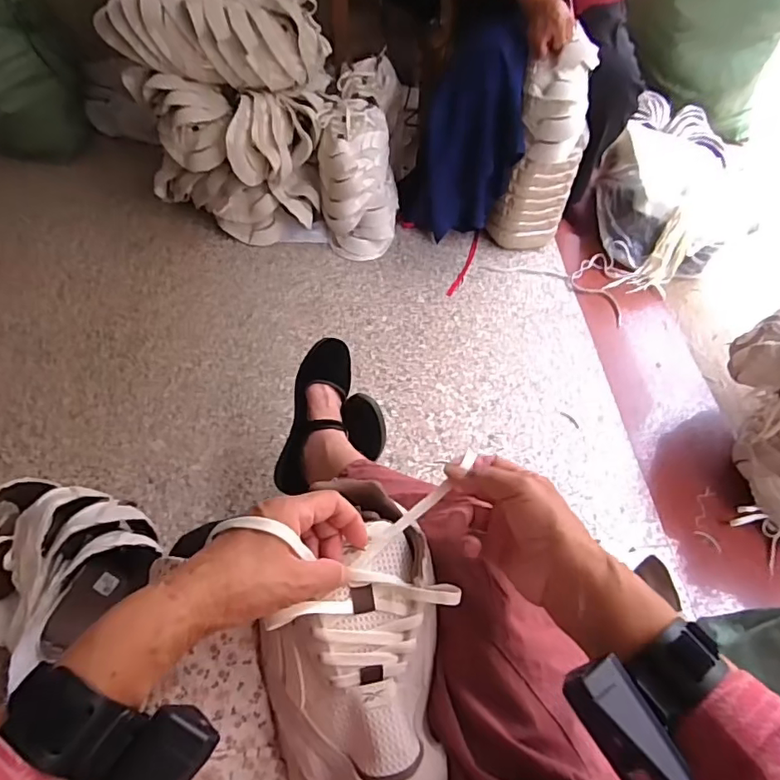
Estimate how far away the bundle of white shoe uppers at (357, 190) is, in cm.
127.6
